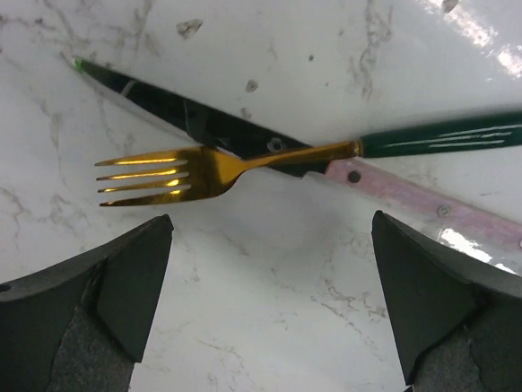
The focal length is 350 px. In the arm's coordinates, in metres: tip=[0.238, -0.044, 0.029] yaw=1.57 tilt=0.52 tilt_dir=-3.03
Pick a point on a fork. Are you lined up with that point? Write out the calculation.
Fork: pixel (200, 172)
Where the gripper would land: (273, 200)
Error right in the picture ≈ -0.033 m
Error up in the picture ≈ 0.016 m
Picture right, in the arm's axes = (cos(yaw), sin(yaw)) = (cos(1.57), sin(1.57)) = (0.001, 1.000)
Picture up, in the arm's axes = (-sin(yaw), cos(yaw)) = (-1.000, 0.001)
Move = error right × picture right + error up × picture up = -0.033 × (0.001, 1.000) + 0.016 × (-1.000, 0.001) = (-0.016, -0.033) m
Goal = tip + move = (0.238, -0.044) + (-0.016, -0.033) = (0.222, -0.077) m
Length of the move = √((-0.016)² + (-0.033)²) = 0.037 m
Lined up (within 0.02 m)? 0.037 ≥ 0.02, so no
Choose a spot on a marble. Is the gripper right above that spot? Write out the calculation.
Marble: pixel (352, 48)
Where the gripper would land: (273, 200)
Error right in the picture ≈ 0.033 m
Error up in the picture ≈ 0.069 m
Picture right, in the arm's axes = (cos(yaw), sin(yaw)) = (cos(1.57), sin(1.57)) = (0.001, 1.000)
Picture up, in the arm's axes = (-sin(yaw), cos(yaw)) = (-1.000, 0.001)
Move = error right × picture right + error up × picture up = 0.033 × (0.001, 1.000) + 0.069 × (-1.000, 0.001) = (-0.069, 0.033) m
Goal = tip + move = (0.238, -0.044) + (-0.069, 0.033) = (0.169, -0.011) m
Length of the move = √((-0.069)² + 0.033²) = 0.076 m
Lined up (within 0.02 m)? 0.076 ≥ 0.02, so no
